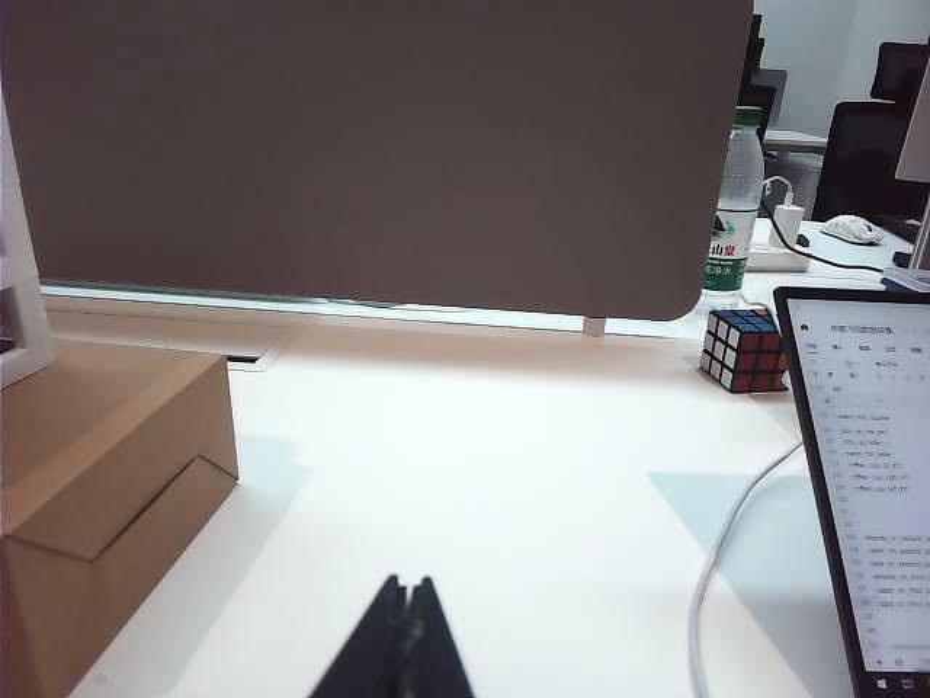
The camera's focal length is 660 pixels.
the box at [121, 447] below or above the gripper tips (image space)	above
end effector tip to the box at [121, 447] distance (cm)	25
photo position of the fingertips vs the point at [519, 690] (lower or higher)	higher
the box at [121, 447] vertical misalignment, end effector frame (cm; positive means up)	-11
